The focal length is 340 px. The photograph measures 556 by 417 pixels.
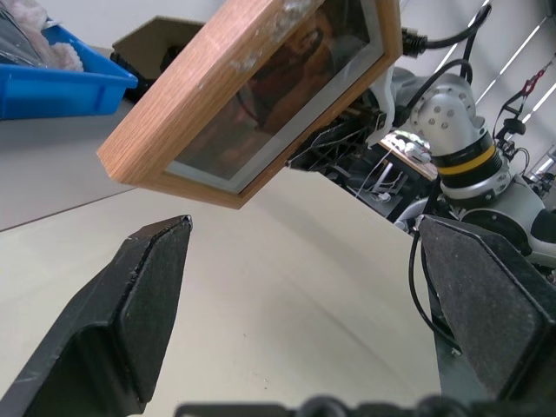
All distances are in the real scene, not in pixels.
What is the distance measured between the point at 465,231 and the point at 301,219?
0.426 m

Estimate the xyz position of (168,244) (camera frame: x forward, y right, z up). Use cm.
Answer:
(8.5, -2.7, -0.9)

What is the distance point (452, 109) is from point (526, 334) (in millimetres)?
277

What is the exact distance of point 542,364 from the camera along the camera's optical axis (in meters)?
0.061

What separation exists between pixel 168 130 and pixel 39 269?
6.38 inches

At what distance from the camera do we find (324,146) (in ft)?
0.821

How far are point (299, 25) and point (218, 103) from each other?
0.166ft

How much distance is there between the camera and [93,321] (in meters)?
0.059

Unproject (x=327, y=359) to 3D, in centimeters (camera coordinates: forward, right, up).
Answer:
(30.8, 4.4, -13.5)

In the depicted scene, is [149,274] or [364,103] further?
[364,103]

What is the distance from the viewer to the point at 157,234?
0.080 m

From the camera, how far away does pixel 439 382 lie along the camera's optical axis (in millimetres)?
357

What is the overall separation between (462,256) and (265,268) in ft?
0.981

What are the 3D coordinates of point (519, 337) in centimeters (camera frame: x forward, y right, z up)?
(6.3, 4.5, -2.4)

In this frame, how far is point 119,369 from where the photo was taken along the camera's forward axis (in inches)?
2.49

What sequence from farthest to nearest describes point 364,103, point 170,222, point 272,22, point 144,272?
point 364,103
point 272,22
point 170,222
point 144,272

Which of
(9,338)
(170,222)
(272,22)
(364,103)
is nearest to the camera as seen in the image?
(170,222)

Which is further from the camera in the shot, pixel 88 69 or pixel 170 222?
pixel 88 69

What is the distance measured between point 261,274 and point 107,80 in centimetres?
31.9

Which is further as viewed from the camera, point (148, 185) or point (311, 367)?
point (311, 367)

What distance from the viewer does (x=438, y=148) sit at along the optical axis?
0.316m

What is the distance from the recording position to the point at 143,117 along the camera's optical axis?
0.499ft

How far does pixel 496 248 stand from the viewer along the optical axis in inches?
2.96
